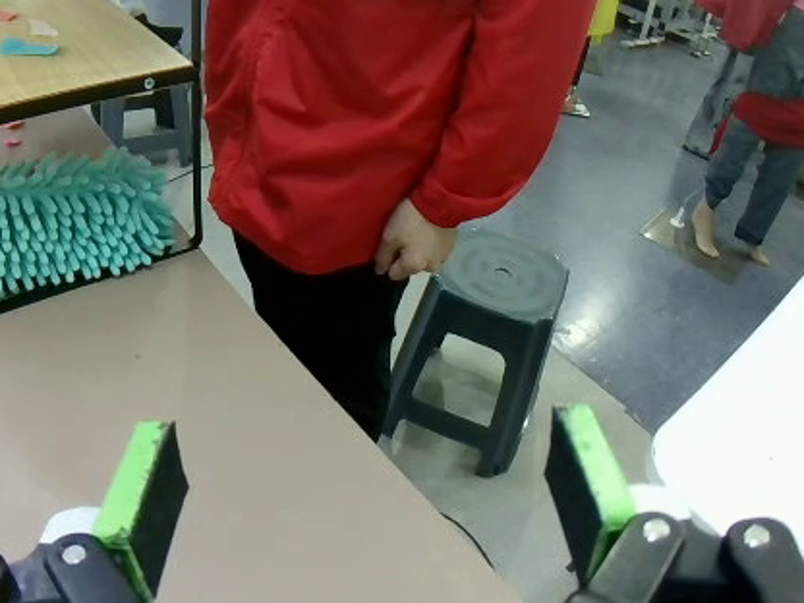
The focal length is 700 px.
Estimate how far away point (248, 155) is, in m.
0.70
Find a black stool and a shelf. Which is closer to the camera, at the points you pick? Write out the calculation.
Black stool: pixel (482, 331), depth ~ 126.6 cm
Shelf: pixel (10, 68), depth ~ 45.2 cm
Compare the depths: 45.2 < 126.6
Closer to the camera: shelf
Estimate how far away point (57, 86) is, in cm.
43.4
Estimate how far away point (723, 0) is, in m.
1.87
